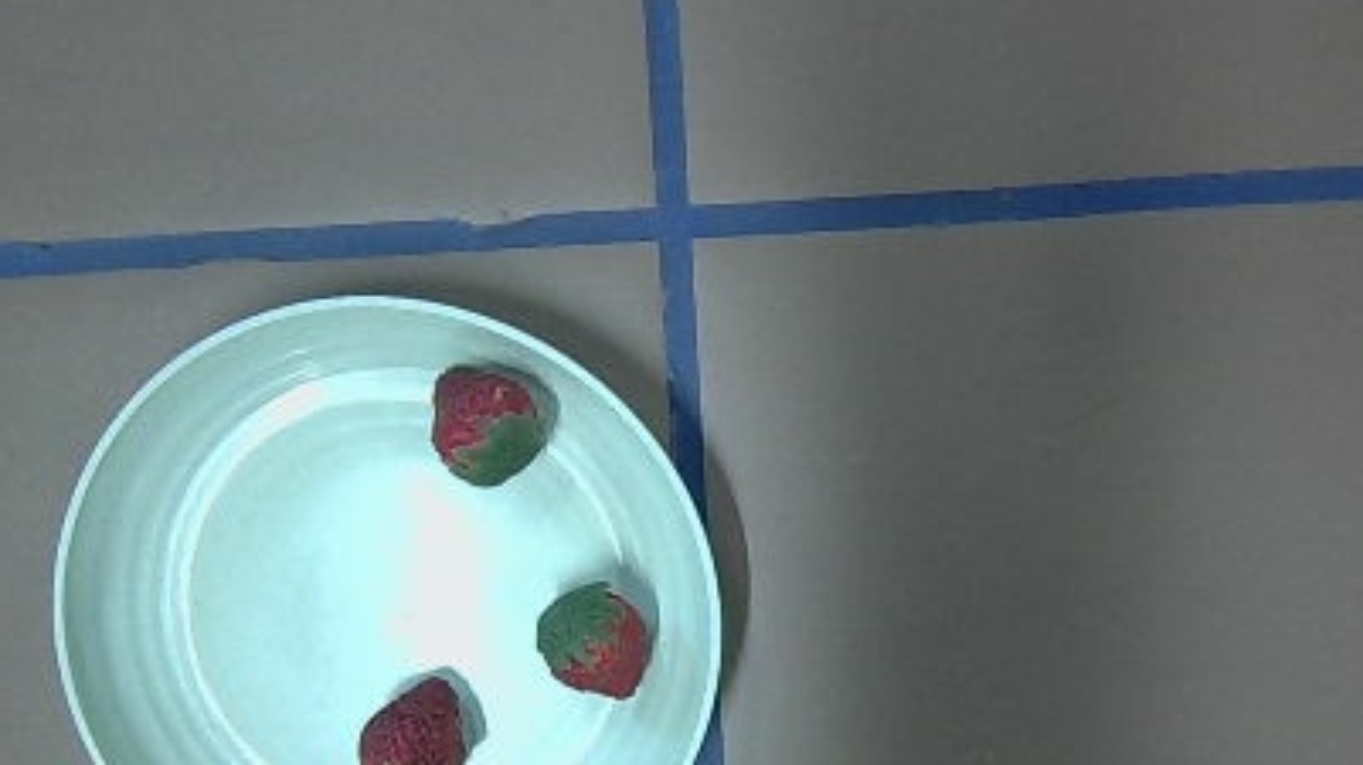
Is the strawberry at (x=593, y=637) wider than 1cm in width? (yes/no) yes
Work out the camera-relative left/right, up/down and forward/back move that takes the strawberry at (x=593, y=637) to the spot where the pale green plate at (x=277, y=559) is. 9.9cm to the left; 2.2cm up; 2.0cm forward
